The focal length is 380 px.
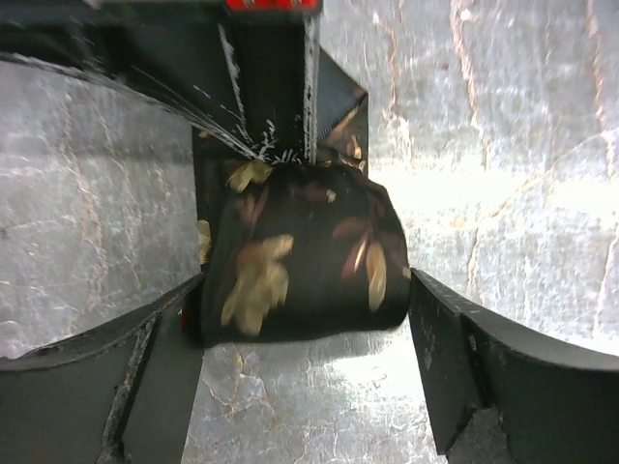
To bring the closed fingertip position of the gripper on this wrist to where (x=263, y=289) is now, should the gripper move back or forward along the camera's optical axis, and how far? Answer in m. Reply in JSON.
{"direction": "back", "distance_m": 0.035}

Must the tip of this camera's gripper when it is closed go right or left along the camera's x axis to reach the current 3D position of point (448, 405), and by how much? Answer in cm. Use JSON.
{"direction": "right", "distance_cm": 3.8}

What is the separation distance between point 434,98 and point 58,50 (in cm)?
15.3

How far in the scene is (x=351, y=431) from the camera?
179 millimetres

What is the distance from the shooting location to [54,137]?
0.168 meters

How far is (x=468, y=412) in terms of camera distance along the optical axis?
90 millimetres

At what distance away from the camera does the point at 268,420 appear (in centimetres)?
17.6

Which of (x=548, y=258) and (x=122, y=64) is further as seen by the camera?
(x=548, y=258)

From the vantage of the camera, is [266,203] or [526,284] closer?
[266,203]

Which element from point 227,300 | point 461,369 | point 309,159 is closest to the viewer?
point 461,369

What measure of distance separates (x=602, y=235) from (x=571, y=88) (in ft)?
0.252

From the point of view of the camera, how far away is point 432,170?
0.184 metres

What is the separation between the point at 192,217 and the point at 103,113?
6.1cm

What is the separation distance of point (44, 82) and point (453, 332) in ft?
0.642

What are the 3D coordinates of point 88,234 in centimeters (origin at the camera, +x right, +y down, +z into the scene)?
(-10.2, 0.0, 16.9)

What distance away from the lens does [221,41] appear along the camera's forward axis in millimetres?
100

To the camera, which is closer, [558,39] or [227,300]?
[227,300]

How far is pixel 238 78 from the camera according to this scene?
11.4 centimetres

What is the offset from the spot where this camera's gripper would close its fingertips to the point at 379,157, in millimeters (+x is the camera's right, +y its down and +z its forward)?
(32, -55, 33)

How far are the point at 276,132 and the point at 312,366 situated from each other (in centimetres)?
10.8

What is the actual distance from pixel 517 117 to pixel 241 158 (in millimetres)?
139

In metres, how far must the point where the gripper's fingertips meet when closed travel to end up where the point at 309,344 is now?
0.044

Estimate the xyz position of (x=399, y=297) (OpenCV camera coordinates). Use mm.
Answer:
(28, 21, 124)

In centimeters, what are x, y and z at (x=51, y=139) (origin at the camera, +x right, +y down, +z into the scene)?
(-11.8, -4.2, 16.8)

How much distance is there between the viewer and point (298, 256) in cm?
11.6

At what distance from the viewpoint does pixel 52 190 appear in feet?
0.552

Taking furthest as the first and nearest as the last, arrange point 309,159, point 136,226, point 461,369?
point 136,226 > point 309,159 > point 461,369
